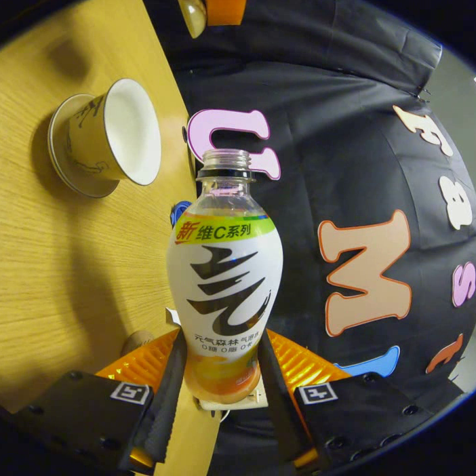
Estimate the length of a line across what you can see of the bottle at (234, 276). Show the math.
Actual size: about 5.3 cm
Opposite edges: (168, 276), (280, 276)
Apparent size = 280 - 168 = 112 px
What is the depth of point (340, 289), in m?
0.52
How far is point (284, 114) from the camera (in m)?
0.56
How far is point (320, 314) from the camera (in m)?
0.51
